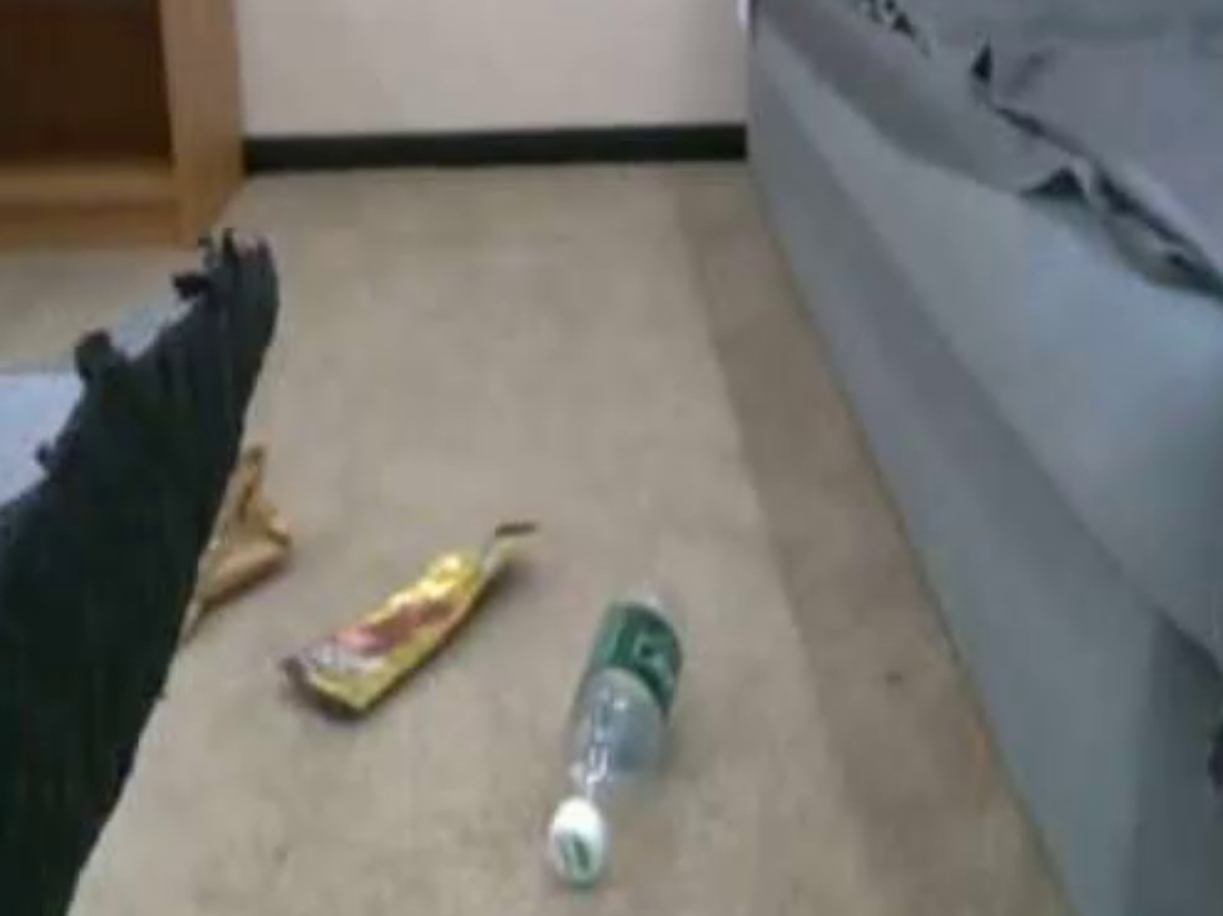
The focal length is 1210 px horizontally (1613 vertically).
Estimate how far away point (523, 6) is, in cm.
196.3
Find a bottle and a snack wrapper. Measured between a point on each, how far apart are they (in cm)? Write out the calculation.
Bottle: pixel (637, 654), depth ≈ 78.7 cm
Snack wrapper: pixel (365, 662), depth ≈ 86.6 cm
Offset in the image plane ≈ 20.0 cm
Depth offset = 86.6 - 78.7 = 7.9 cm
Straight-line distance = sqrt(offset in the image plane^2 + depth offset^2) = sqrt(20.0^2 + 7.9^2) = 21.5 cm
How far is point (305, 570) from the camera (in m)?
0.991
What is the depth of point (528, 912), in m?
0.700
